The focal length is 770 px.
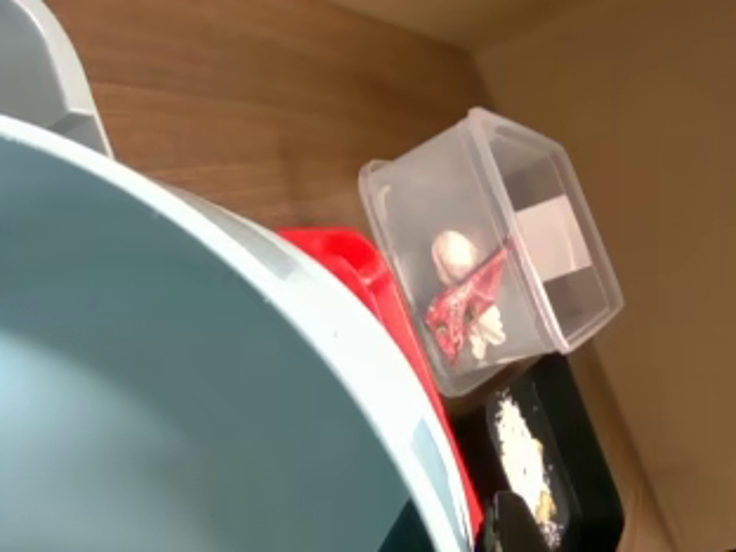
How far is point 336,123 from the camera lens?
570 millimetres

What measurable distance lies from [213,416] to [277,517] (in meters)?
0.02

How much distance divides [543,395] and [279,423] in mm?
666

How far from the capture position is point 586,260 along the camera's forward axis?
775 millimetres

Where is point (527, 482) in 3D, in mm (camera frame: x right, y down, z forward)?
(132, 170, 620)

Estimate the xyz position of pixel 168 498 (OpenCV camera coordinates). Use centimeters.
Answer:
(-2.9, 3.3, 11.8)

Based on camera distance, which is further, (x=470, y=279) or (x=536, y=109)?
(x=536, y=109)

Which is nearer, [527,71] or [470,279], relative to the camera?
[470,279]

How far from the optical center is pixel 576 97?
996mm

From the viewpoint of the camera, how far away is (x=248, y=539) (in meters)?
0.12

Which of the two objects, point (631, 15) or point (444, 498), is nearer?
point (444, 498)

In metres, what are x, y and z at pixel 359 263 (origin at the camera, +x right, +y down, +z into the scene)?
(-0.004, -0.008, 0.497)

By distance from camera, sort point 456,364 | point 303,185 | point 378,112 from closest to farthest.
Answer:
1. point 303,185
2. point 456,364
3. point 378,112

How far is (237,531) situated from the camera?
4.61 inches

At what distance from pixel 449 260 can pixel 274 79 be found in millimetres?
169

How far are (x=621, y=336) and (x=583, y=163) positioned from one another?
246 millimetres

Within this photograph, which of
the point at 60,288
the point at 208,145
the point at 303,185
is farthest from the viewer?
the point at 303,185

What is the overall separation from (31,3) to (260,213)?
244 millimetres

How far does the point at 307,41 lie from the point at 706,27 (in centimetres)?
58.5

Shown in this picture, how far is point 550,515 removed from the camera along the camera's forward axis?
0.65 metres

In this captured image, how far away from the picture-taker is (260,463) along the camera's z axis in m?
0.11

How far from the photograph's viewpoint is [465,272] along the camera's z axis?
52.8cm

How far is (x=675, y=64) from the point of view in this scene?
932 millimetres
